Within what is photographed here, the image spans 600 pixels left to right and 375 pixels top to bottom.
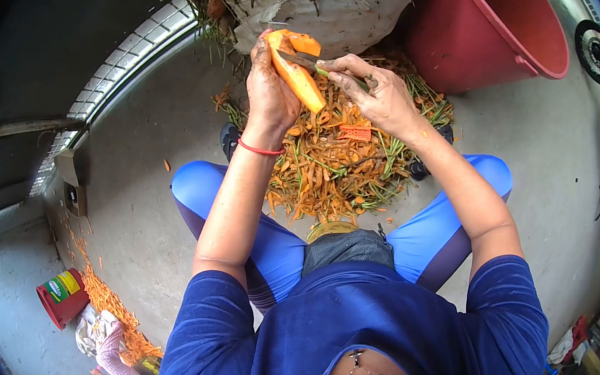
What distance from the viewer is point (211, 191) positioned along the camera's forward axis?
32.9cm

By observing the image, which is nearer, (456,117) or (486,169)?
(486,169)

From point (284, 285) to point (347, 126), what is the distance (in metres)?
0.499

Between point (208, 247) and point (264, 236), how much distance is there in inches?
5.46

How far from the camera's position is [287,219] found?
0.875 meters

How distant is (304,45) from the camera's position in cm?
25.4

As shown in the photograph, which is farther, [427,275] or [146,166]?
[146,166]

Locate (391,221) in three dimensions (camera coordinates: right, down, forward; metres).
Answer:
(0.355, 0.129, 0.821)

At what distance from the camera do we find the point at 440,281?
1.243 feet

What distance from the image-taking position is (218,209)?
0.949 feet

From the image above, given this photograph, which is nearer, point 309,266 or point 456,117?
point 309,266

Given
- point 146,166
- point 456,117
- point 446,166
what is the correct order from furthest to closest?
point 146,166, point 456,117, point 446,166

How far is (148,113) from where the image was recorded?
2.791ft

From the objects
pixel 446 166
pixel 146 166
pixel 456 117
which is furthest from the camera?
pixel 146 166

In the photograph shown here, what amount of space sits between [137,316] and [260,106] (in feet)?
5.515

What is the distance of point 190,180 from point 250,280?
0.782 feet

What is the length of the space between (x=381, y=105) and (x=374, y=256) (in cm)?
29.8

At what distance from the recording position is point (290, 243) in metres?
0.449

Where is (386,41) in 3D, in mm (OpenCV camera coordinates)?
(299, -515, 634)

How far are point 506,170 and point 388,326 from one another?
0.350 meters

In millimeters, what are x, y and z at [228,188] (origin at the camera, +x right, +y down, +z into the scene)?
(-93, 1, 286)

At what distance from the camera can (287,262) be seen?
1.409 ft

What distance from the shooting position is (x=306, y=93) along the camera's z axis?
25.5 centimetres
